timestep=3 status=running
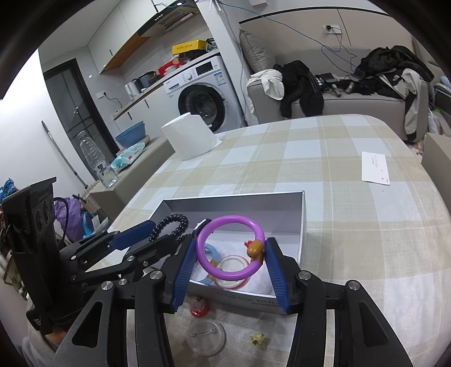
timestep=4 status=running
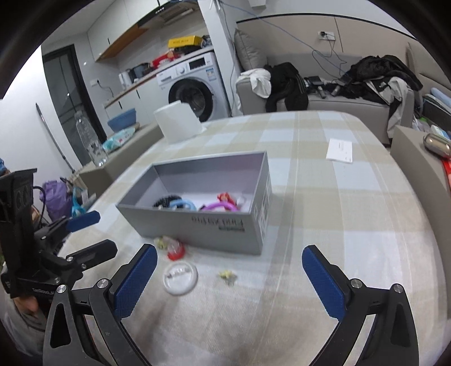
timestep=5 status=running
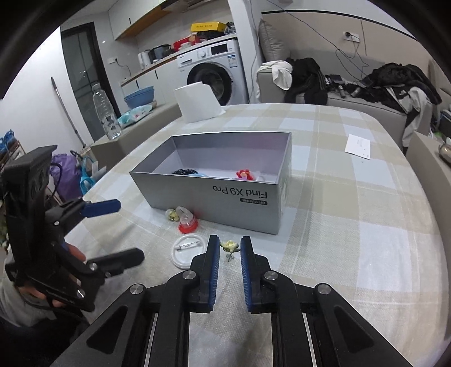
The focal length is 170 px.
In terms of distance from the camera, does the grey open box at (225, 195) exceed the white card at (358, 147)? no
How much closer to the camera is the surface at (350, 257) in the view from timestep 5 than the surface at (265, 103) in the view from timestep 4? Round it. 90 centimetres
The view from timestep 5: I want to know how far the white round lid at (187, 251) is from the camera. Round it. 17 centimetres
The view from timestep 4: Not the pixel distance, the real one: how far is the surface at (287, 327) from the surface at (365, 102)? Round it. 132 centimetres
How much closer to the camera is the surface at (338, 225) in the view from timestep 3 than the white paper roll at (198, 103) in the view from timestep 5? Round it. 29 centimetres
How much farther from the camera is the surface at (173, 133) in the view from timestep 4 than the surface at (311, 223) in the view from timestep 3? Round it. 30 centimetres
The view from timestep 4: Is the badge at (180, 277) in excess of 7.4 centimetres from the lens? yes
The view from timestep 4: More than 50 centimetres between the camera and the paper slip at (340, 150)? no
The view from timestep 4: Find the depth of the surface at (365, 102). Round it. 78 centimetres
